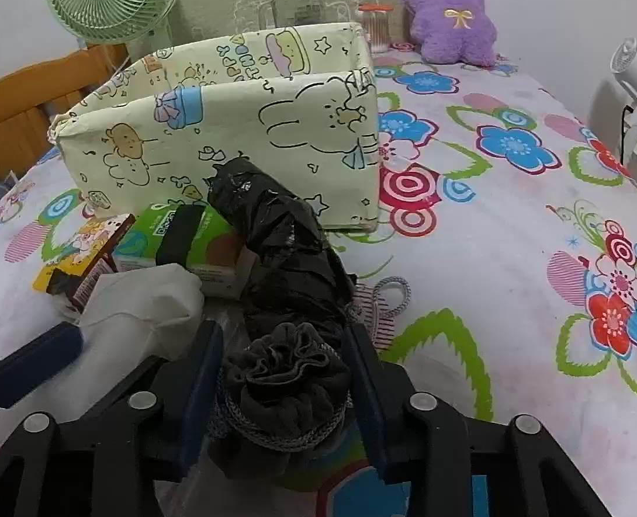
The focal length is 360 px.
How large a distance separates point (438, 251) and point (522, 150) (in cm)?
15.8

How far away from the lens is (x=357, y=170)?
182mm

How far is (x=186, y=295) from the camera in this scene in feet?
0.44

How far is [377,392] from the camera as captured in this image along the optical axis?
0.275 feet

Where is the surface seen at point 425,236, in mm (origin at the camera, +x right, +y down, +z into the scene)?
(64, -12, 208)

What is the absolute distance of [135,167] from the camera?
0.19 meters

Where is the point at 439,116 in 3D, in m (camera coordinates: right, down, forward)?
(0.122, -0.137, 0.321)

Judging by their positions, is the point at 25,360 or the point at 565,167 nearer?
the point at 25,360

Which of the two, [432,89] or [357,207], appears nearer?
[357,207]

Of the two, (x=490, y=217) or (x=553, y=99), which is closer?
(x=490, y=217)

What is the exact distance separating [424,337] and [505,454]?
0.10m

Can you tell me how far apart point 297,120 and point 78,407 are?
15.7 cm

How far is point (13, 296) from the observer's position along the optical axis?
20.4 centimetres

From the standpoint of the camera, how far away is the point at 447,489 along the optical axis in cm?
5.3

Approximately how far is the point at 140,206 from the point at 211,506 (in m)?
0.18

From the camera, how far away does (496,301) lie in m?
0.17

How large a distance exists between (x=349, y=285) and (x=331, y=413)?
69 mm

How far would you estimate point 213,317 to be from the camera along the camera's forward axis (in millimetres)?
181

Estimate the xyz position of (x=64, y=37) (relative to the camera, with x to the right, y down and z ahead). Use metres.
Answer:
(-0.540, -0.482, 0.525)

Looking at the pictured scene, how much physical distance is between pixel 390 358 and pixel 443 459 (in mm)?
97

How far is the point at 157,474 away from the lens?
2.40 inches

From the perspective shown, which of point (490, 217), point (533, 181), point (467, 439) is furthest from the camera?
point (533, 181)

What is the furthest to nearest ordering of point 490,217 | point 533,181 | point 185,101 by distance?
point 533,181 → point 490,217 → point 185,101
